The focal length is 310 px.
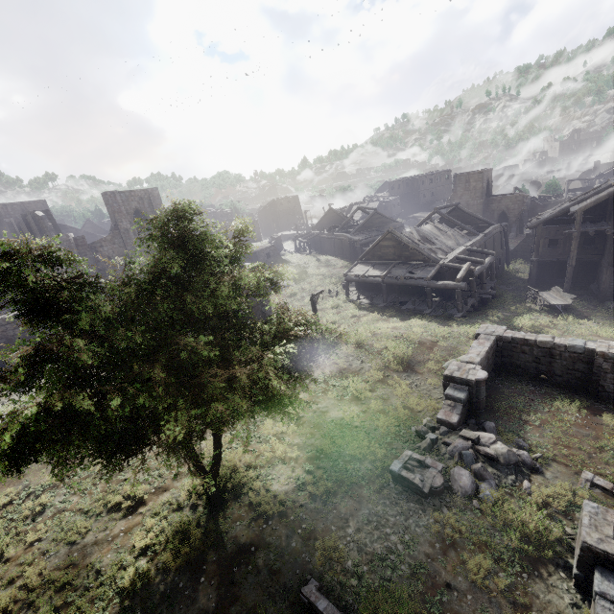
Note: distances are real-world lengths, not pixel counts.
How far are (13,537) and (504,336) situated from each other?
21995 mm

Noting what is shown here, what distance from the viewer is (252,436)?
1388 centimetres

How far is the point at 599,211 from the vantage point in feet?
94.0

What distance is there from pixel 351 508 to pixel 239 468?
4679mm

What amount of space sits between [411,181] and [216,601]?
239ft

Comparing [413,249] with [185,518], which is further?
[413,249]

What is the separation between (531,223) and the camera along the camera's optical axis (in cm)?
2828

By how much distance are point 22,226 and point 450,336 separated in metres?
54.1

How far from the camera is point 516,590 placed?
25.6ft

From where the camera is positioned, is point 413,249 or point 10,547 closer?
point 10,547

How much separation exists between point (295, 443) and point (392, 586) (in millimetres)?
6079

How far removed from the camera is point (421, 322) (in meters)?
23.0

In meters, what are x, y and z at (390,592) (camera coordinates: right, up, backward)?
(2.15, -7.30, -7.86)

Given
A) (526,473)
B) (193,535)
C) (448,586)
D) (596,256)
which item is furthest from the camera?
(596,256)

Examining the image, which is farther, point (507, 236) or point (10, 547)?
point (507, 236)

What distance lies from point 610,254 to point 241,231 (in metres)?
28.8

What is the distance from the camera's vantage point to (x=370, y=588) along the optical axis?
8008 millimetres

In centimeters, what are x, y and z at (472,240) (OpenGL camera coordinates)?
(1643, 662, -3048)

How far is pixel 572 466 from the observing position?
36.2 feet

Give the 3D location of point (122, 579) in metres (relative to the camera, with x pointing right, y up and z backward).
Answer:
(-5.13, -7.58, -8.53)

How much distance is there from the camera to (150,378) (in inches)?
253

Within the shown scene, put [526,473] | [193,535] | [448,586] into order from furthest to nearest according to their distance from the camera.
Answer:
[526,473] → [193,535] → [448,586]

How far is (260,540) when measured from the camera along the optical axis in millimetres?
9297
